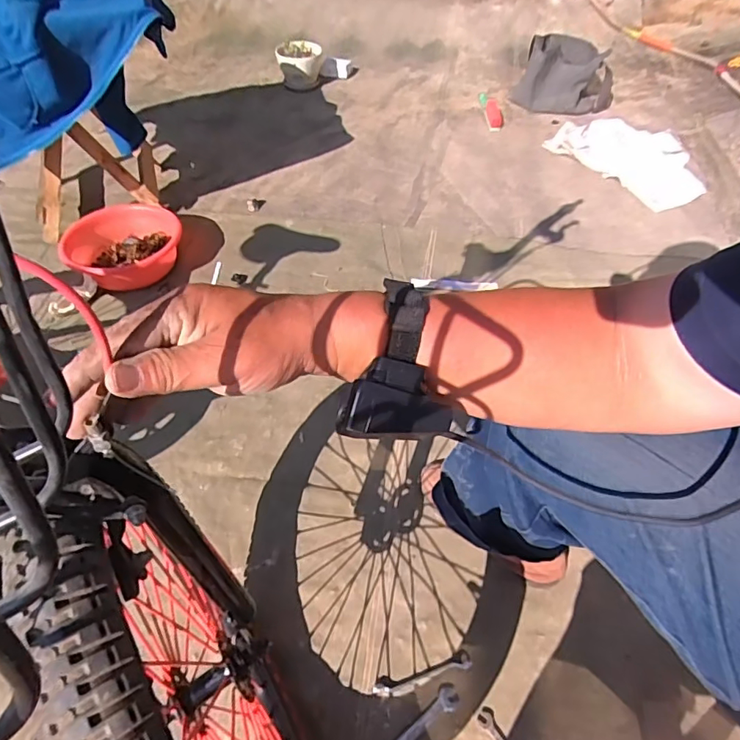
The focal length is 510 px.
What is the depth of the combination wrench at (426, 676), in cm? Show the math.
Edge pixels: (371, 692), (471, 660)
True size across the view ~ 14.3 cm
Apparent size = sqrt((471 - 371)**2 + (692 - 660)**2) = 105 px
Depth = focal length * true size / apparent size = 510 * 14.3 / 105 = 69.5 cm
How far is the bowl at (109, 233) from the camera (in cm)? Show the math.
Edge pixels: (57, 247), (179, 247)
True size across the view ~ 28.8 cm
Apparent size = 179 - 57 = 122 px
Depth = focal length * true size / apparent size = 510 * 28.8 / 122 = 120.4 cm
